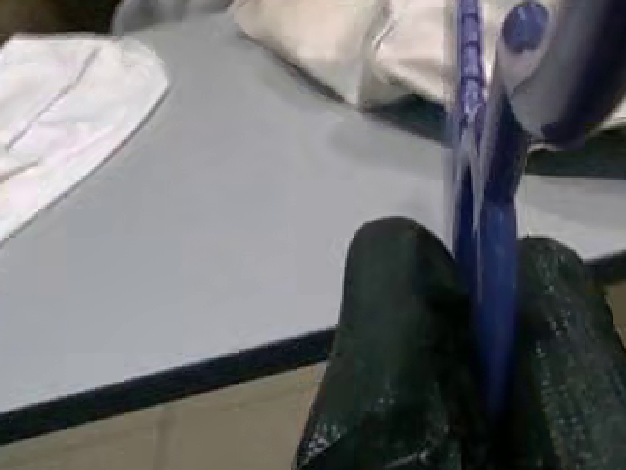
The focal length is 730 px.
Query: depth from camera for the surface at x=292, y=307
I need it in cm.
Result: 30.7
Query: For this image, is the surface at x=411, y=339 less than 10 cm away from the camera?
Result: Yes.
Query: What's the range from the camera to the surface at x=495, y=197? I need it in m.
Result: 0.073
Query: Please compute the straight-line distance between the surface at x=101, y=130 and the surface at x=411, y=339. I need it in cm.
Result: 53.5
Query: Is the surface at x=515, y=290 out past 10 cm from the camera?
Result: No.
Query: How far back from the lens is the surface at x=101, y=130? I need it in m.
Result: 0.567
